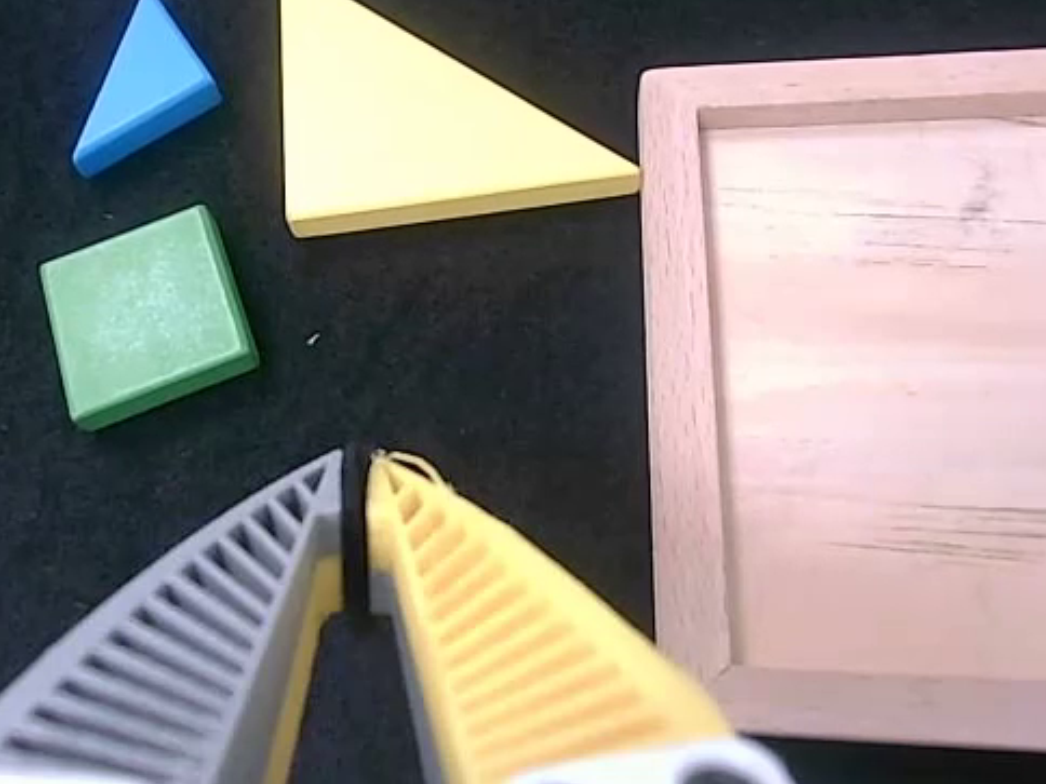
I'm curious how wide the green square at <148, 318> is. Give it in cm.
3.5 centimeters

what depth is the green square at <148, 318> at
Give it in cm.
18.5 centimeters

